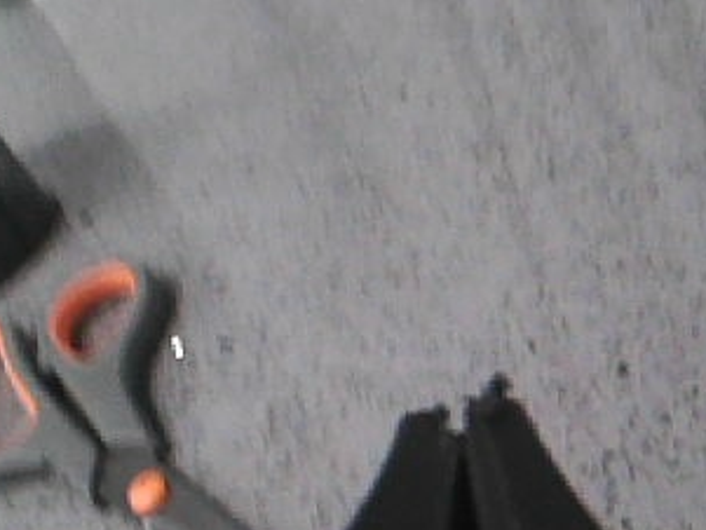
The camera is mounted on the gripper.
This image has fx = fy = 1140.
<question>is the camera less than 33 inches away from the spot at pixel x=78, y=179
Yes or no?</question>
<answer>Yes</answer>
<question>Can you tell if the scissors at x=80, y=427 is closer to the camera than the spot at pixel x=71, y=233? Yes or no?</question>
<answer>Yes</answer>
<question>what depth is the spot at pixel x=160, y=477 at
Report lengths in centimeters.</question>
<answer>30.8 centimeters</answer>
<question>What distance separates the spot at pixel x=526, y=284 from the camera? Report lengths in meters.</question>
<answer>0.311 meters</answer>
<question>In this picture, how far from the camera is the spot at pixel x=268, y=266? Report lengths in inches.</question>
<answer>14.7 inches</answer>
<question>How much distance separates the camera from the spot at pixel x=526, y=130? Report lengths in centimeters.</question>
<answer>36.6 centimeters</answer>
